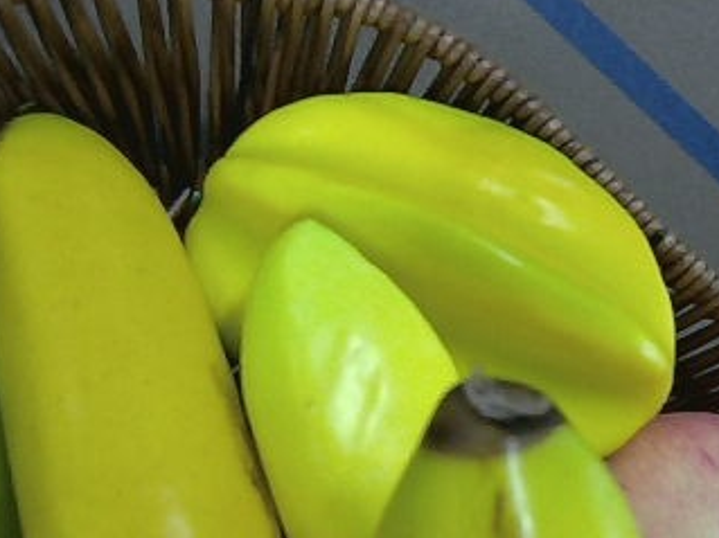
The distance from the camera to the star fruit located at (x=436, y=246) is twenty centimetres.
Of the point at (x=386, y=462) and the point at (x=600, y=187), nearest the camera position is the point at (x=386, y=462).
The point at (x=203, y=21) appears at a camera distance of twenty-five centimetres.
